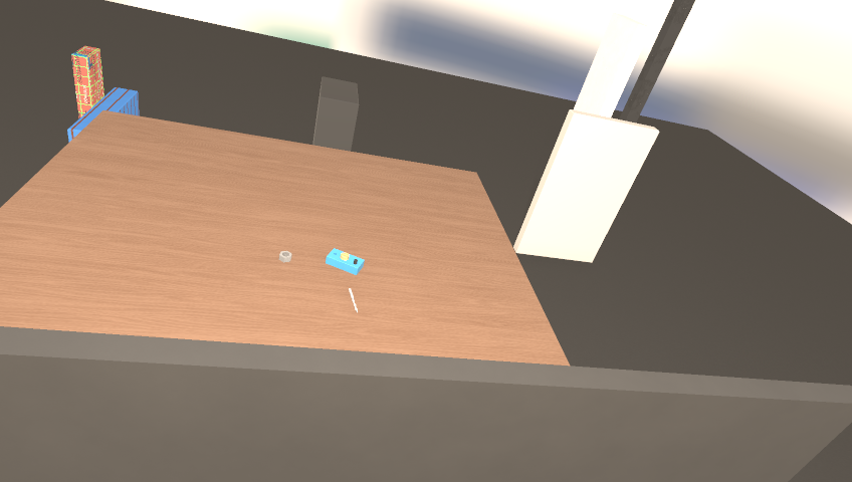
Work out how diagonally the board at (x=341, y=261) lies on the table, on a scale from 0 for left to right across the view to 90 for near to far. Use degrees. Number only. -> 17
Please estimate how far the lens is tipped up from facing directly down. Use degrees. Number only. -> 58
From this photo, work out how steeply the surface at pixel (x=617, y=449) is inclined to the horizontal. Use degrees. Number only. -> 90
